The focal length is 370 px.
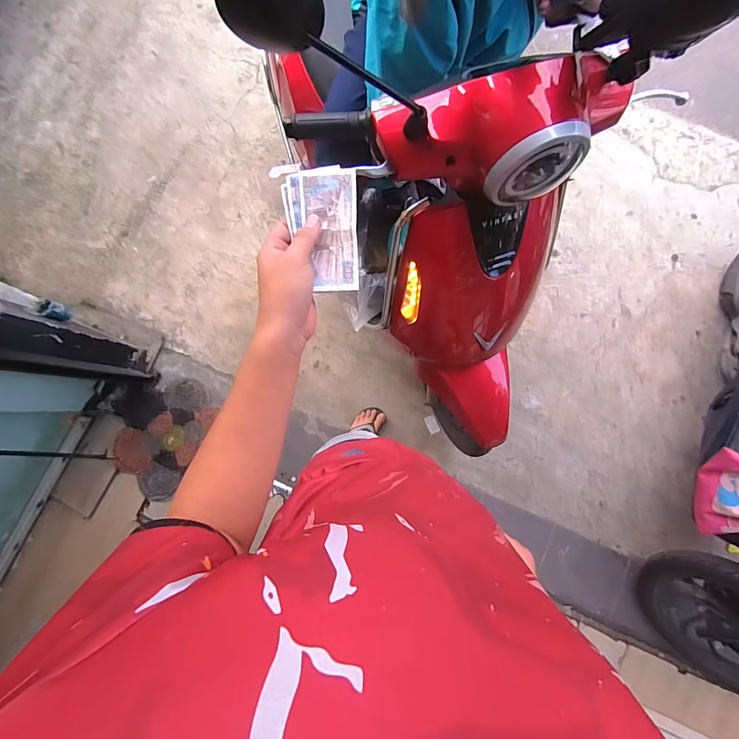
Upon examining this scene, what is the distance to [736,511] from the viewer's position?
102.0 cm

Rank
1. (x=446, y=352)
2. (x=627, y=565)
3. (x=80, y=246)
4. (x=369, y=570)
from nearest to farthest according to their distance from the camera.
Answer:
(x=369, y=570)
(x=446, y=352)
(x=627, y=565)
(x=80, y=246)

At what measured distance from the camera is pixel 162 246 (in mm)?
1564

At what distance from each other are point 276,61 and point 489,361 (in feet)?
3.382

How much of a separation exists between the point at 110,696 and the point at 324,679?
0.081 meters

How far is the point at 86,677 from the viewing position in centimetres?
14.7

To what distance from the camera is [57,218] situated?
1.557 metres

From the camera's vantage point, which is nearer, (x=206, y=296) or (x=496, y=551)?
(x=496, y=551)

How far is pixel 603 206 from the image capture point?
158.5 cm

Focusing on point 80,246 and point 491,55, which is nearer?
point 491,55

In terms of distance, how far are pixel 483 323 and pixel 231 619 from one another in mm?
905

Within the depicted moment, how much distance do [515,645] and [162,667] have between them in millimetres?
189

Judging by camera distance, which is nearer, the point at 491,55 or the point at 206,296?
the point at 491,55

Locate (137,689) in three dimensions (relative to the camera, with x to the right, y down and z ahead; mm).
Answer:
(-89, 123, 143)

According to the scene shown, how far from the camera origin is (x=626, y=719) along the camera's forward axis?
21.7 cm

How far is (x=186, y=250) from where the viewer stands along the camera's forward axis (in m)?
1.563

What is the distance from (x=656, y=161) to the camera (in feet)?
5.334

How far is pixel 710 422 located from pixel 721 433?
5.5cm

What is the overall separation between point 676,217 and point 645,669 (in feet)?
5.772

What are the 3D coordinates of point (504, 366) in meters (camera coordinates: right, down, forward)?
(0.381, -0.009, 1.044)

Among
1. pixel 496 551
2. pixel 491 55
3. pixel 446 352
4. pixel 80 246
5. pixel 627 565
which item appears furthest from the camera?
pixel 80 246

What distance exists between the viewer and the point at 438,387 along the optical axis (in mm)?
1073

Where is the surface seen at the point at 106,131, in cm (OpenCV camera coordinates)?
(-114.3, -103.3, 160.6)
